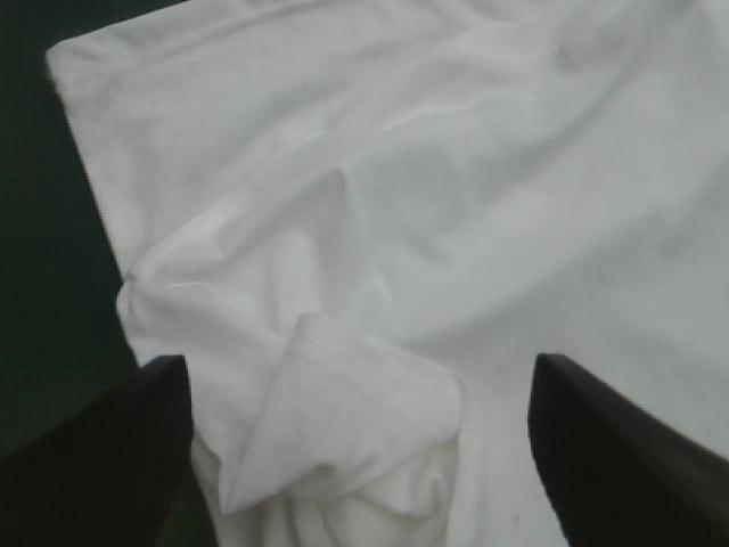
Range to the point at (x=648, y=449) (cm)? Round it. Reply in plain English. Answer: About 8 centimetres from the camera.
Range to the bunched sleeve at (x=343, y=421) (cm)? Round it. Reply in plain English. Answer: About 22 centimetres from the camera.
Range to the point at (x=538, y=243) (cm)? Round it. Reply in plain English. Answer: About 28 centimetres from the camera.
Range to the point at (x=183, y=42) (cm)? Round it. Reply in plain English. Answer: About 28 centimetres from the camera.
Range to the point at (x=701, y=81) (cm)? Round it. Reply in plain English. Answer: About 30 centimetres from the camera.
